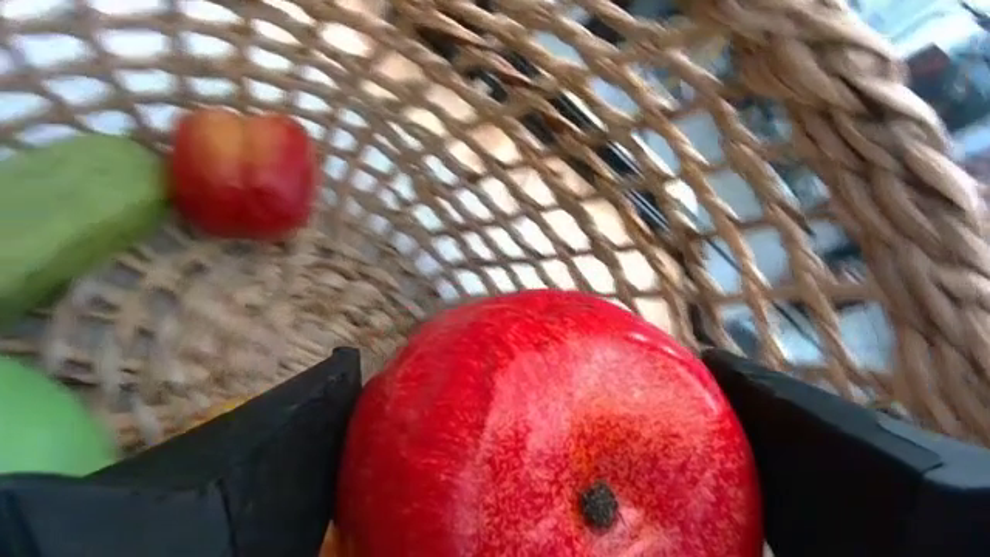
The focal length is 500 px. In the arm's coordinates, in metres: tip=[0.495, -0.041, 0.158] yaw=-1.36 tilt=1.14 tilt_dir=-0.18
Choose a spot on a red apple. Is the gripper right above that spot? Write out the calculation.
Red apple: pixel (551, 426)
Spot straight below the gripper: (539, 367)
Error right in the picture ~ -0.016 m, after correcting for the viewing angle (in raw pixels, the point is right of the landing spot)
Error up in the picture ~ -0.022 m
Picture right, in the arm's axes = (cos(yaw), sin(yaw)) = (cos(-1.36), sin(-1.36)) = (0.209, -0.978)
Picture up, in the arm's axes = (-sin(yaw), cos(yaw)) = (0.978, 0.209)
Move = error right * picture right + error up * picture up = -0.016 * (0.209, -0.978) + (-0.022) * (0.978, 0.209) = (-0.025, 0.011) m
New position = tip + move = (0.495, -0.041) + (-0.025, 0.011) = (0.470, -0.030) m
Length of the move = sqrt((-0.025)**2 + 0.011**2) = 0.027 m
Lined up (within 0.02 m)? 0.027 >= 0.02, so no
